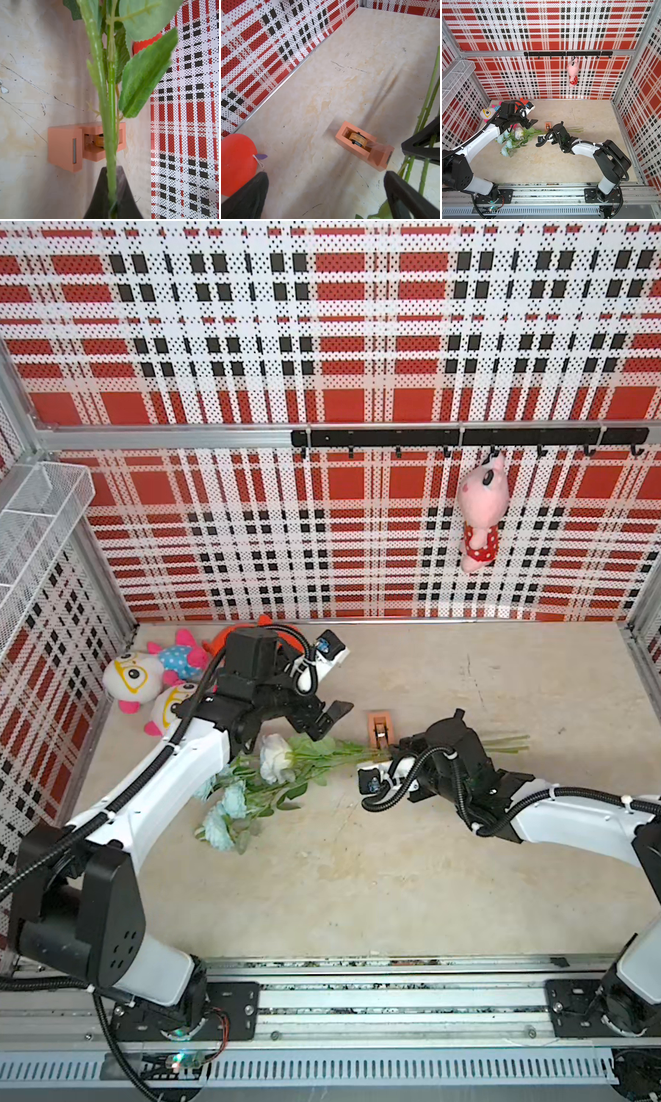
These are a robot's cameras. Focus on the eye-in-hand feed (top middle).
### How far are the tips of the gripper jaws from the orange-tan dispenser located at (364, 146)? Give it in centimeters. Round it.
About 18 centimeters straight-line.

